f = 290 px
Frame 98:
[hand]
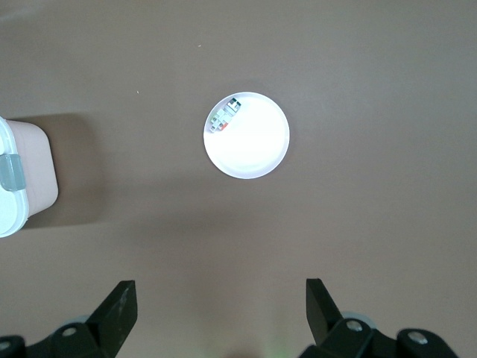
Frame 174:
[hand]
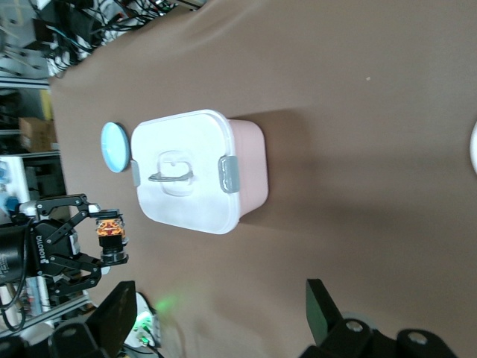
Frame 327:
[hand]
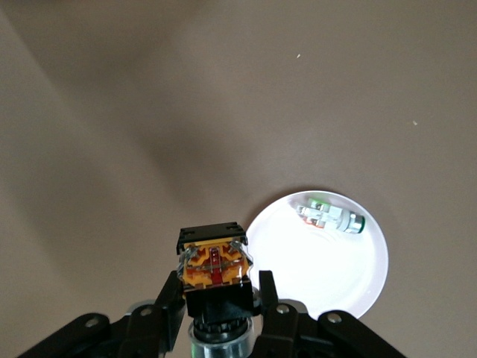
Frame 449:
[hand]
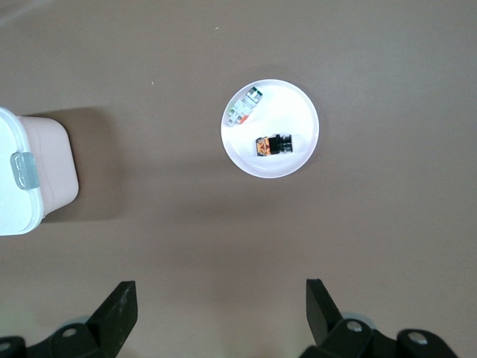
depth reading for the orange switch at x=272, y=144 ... 540 mm
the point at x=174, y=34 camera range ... 557 mm
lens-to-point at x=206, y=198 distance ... 615 mm
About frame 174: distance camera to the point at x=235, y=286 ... 778 mm
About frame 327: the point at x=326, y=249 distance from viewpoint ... 370 mm
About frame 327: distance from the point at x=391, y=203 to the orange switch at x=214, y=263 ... 314 mm
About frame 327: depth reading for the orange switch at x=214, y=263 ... 127 mm
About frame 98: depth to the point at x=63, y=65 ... 628 mm
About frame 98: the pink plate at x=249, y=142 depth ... 632 mm
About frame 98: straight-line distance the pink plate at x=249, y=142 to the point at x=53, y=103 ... 447 mm
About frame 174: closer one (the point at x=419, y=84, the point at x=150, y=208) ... The point at x=419, y=84
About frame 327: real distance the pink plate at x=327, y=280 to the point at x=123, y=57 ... 387 mm
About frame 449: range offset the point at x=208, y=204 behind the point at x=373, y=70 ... 112 mm
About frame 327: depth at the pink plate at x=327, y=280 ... 371 mm
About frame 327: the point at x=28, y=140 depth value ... 378 mm
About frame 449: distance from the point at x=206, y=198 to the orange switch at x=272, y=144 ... 185 mm
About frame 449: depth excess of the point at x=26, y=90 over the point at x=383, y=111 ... 127 mm
